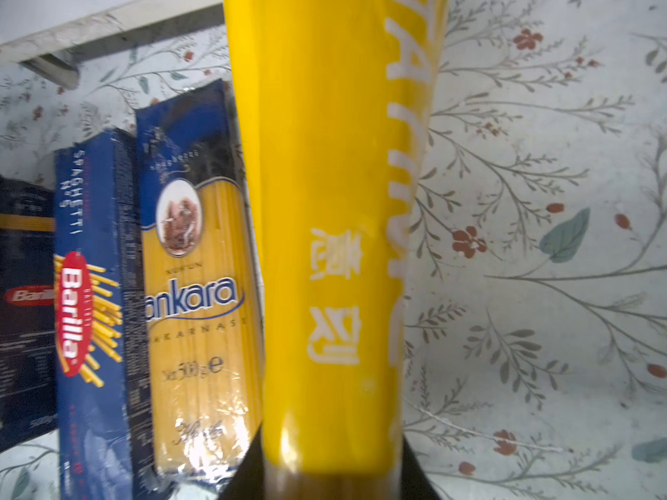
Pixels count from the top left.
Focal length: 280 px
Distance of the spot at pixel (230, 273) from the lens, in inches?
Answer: 7.8 in.
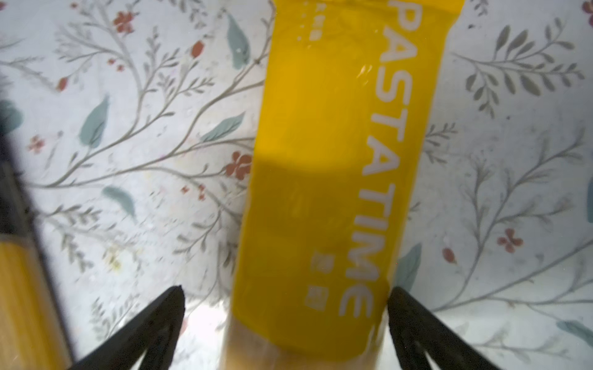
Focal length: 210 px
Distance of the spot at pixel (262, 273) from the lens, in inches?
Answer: 3.5 in.
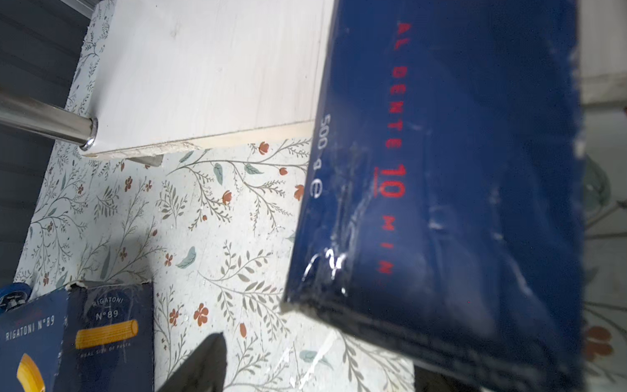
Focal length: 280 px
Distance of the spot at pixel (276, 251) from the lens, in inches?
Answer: 8.3 in.
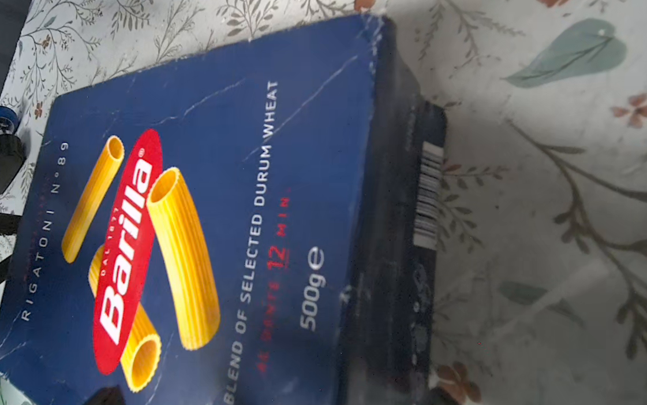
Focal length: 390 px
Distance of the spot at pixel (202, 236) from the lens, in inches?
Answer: 4.8 in.
